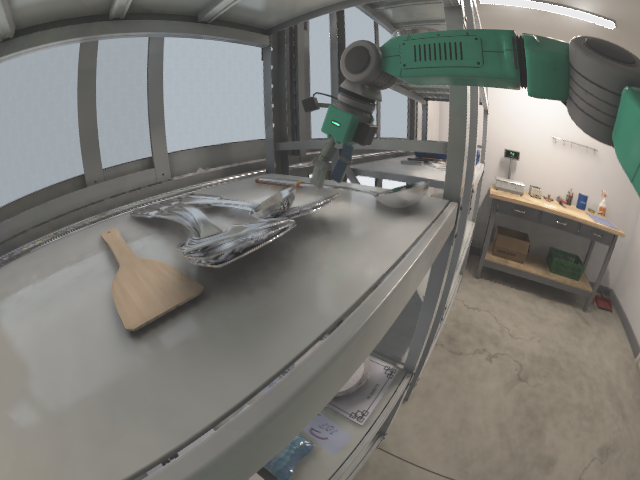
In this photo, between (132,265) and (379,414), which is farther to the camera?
(379,414)

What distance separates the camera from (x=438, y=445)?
0.87 metres

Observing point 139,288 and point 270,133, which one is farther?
point 270,133

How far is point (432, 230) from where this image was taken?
29.9cm

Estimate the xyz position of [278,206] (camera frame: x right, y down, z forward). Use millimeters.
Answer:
(-47, -38, 281)

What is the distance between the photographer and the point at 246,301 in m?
0.18

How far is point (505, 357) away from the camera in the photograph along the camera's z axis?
4.256ft

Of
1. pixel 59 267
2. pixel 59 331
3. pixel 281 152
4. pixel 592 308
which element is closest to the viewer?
pixel 59 331

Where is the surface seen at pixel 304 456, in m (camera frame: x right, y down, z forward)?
(-0.034, 0.474, 0.406)

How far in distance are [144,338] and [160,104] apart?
602 millimetres

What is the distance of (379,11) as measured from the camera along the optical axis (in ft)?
2.93

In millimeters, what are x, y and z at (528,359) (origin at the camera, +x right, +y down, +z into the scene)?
(1499, 859, 1221)

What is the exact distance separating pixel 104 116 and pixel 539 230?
11.259 feet

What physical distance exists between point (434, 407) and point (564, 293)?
2172 millimetres

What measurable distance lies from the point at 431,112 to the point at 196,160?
7.730ft

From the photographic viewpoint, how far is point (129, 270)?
0.20 metres

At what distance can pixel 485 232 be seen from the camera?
2.53 metres

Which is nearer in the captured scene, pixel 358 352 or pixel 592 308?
pixel 358 352

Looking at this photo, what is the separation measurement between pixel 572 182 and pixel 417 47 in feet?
9.65

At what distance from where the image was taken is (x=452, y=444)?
0.85 m

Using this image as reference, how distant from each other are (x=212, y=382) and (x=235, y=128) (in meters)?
0.76

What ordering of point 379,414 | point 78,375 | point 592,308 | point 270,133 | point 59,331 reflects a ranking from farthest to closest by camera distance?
point 592,308 > point 270,133 > point 379,414 > point 59,331 > point 78,375

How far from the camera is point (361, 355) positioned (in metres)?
0.17
